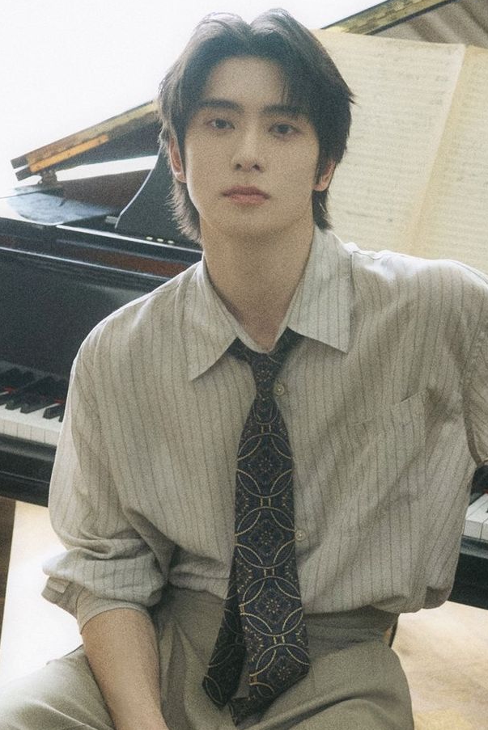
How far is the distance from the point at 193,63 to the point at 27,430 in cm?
79

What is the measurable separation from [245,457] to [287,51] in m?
0.56

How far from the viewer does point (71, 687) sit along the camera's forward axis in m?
1.51

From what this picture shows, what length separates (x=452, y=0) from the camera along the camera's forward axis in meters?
2.20

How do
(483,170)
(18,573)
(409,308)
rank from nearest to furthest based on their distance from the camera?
(409,308) < (483,170) < (18,573)

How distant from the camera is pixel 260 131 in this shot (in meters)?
1.50

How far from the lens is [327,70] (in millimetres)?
1583

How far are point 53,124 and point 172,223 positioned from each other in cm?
215

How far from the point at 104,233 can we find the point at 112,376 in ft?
1.99

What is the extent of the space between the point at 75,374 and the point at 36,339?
2.02ft

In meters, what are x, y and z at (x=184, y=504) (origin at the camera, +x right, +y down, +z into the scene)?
(-0.08, 0.20, 1.58)

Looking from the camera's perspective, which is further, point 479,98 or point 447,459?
point 479,98

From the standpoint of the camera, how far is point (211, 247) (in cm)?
158

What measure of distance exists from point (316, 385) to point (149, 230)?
2.36ft

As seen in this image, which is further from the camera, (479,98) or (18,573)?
(18,573)

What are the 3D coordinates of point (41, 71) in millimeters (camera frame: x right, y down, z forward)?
(-737, -1070, 4084)

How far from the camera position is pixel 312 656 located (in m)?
1.53

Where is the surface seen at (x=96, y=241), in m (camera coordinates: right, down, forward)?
(-0.27, -0.23, 2.10)

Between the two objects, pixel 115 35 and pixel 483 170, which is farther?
pixel 115 35

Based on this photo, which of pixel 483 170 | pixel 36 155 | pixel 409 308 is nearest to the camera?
pixel 409 308

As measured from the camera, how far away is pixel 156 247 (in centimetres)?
206

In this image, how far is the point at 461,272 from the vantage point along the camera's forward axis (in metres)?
1.52

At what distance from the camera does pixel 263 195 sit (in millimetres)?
1470
